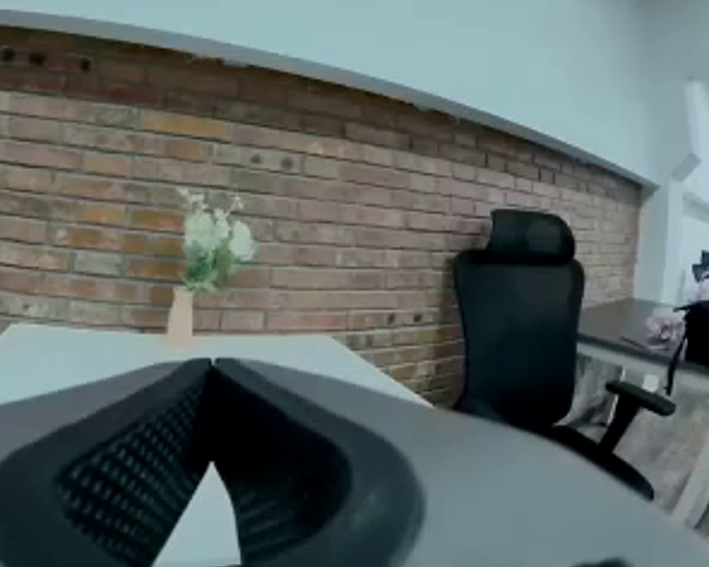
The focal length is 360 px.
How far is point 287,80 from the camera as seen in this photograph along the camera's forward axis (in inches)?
32.25

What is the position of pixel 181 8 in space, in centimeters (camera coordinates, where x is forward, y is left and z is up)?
(52.0, 31.2, 53.8)

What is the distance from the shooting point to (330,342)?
0.977 m

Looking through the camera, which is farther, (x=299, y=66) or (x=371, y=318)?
(x=371, y=318)

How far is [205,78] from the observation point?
705 millimetres

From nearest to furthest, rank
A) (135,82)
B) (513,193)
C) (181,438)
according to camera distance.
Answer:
(181,438), (135,82), (513,193)

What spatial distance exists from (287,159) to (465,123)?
67.0cm

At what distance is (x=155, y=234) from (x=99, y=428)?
2.549 feet

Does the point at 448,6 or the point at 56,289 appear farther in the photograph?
the point at 448,6

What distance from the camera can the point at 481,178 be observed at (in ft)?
4.156

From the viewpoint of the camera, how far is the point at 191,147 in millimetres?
727

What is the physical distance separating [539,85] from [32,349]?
5.338ft

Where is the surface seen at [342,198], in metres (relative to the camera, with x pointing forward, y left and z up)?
(0.974, 0.026, 0.223)

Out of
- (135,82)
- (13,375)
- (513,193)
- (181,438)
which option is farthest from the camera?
(513,193)

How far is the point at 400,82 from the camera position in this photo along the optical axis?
0.847 m

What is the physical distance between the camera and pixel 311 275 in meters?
0.968

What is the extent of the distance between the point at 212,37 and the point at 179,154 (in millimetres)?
282

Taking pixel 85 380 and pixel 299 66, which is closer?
pixel 85 380

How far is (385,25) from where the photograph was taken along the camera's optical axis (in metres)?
0.791

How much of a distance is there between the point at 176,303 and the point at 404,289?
2.198 ft

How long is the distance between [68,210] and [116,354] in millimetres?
331

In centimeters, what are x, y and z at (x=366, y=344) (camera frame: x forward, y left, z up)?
(111.3, -3.6, -17.4)

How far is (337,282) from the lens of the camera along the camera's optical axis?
3.331 feet
